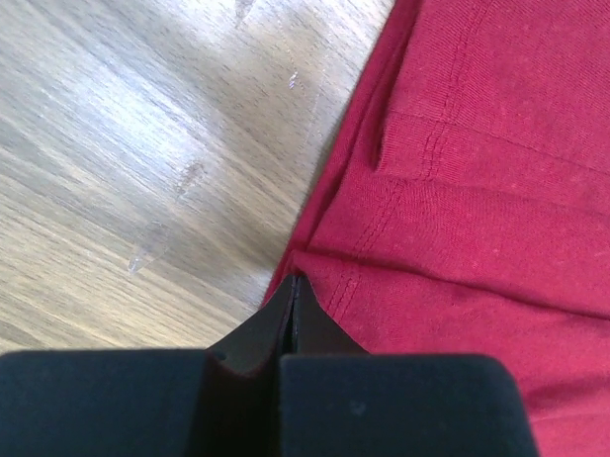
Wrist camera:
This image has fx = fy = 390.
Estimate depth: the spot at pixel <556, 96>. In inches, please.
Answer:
5.2 in
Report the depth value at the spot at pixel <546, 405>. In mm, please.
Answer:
191 mm
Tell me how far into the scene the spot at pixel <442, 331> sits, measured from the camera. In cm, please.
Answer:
17.2 cm
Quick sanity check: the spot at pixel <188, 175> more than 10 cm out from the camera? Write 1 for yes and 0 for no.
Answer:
1
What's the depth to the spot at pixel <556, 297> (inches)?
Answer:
6.8 in
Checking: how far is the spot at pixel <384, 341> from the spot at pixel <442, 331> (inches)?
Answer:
1.1 in
